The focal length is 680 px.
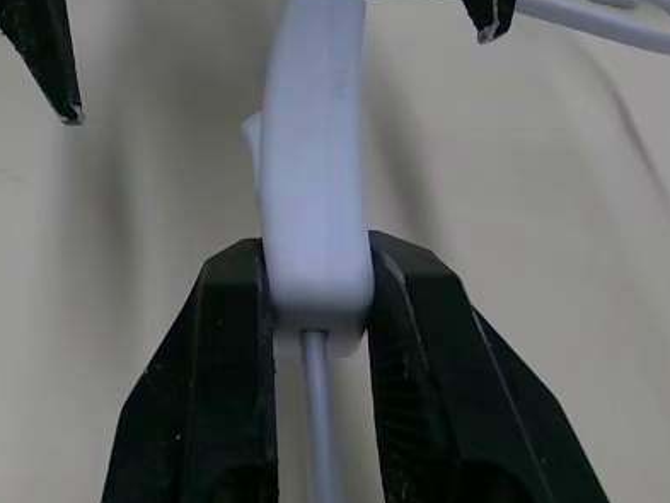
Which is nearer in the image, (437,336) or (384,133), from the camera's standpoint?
(437,336)

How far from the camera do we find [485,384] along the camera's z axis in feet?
0.23

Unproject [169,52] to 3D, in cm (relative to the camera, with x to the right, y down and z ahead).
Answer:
(-5.2, -6.3, 20.4)

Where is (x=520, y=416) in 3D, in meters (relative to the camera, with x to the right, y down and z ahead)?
(0.017, 0.016, 0.068)

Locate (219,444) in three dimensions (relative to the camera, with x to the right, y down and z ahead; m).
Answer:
(-0.011, 0.017, 0.062)

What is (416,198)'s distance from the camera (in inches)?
7.99

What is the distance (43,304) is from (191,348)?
4.06 inches

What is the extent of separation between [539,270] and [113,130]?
0.13m

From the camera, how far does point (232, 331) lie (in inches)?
2.80

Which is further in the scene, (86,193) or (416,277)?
(86,193)

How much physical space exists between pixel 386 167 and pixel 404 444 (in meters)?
0.14

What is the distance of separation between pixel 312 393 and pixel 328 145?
3.2cm

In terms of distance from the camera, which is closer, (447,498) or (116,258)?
(447,498)

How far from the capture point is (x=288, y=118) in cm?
9.1

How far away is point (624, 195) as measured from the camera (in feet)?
0.75

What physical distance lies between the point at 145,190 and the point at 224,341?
11.9 centimetres

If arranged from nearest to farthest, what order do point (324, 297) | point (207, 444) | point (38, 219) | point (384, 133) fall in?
1. point (207, 444)
2. point (324, 297)
3. point (38, 219)
4. point (384, 133)

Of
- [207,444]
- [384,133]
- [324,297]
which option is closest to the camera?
[207,444]

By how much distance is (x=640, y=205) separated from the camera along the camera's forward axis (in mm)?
228

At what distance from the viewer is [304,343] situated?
86mm

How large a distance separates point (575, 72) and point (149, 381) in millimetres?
226

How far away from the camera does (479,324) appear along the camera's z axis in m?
0.07

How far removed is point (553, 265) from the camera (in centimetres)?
20.5
